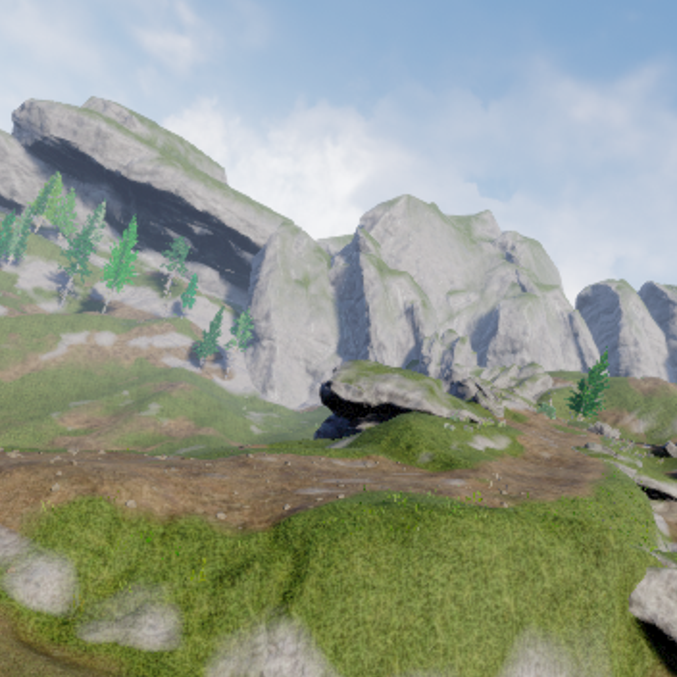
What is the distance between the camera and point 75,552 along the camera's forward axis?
1720 cm

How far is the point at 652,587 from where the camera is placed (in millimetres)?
17619

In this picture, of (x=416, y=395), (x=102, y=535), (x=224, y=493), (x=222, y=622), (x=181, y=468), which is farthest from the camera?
(x=416, y=395)

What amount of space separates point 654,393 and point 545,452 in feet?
143

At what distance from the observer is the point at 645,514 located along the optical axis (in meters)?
28.1

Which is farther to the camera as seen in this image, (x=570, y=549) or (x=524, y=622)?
(x=570, y=549)

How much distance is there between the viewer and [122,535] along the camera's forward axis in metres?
18.1

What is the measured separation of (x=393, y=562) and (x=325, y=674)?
3696 millimetres

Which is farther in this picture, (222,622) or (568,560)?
(568,560)

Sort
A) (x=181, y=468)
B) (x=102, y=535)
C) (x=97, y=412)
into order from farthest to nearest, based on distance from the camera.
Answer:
(x=97, y=412), (x=181, y=468), (x=102, y=535)

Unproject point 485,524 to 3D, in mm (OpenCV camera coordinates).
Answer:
(4756, 6070, 18778)

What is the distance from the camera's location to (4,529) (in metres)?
17.4

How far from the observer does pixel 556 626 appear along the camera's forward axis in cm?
1683

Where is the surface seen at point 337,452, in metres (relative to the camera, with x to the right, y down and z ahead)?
(0.06, 6.20, 31.76)

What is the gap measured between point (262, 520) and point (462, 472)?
44.7 ft

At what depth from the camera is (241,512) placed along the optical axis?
815 inches

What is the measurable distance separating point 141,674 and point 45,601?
3.30 m

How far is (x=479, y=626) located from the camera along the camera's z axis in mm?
16410

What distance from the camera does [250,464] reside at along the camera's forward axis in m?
26.7

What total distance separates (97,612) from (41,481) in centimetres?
506

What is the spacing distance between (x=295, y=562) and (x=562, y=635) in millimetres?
8247

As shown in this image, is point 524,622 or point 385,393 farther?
point 385,393

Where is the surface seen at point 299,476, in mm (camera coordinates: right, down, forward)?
(-1524, 5838, 25099)
